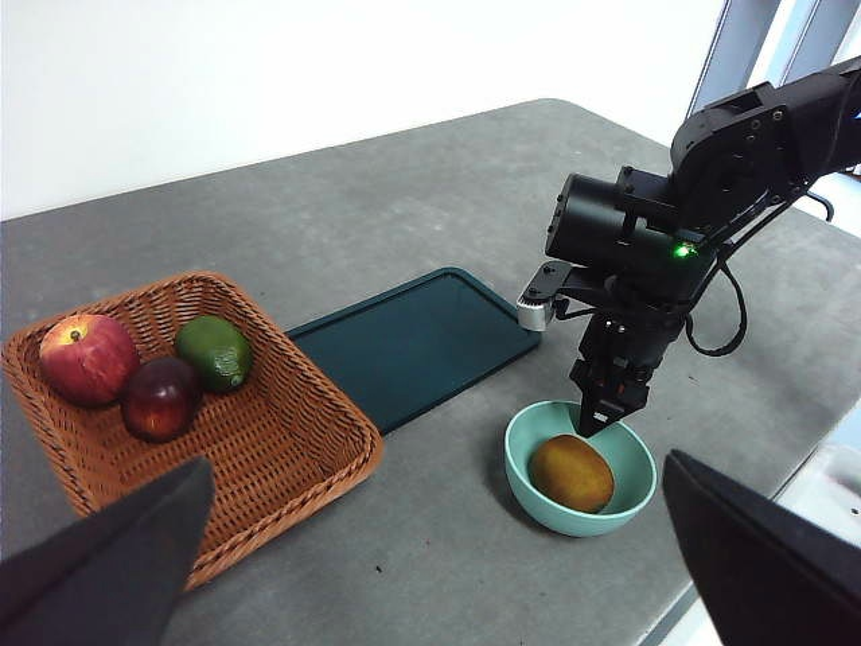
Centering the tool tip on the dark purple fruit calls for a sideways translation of 22.0 cm to the left.
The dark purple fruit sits 47.6 cm from the camera.
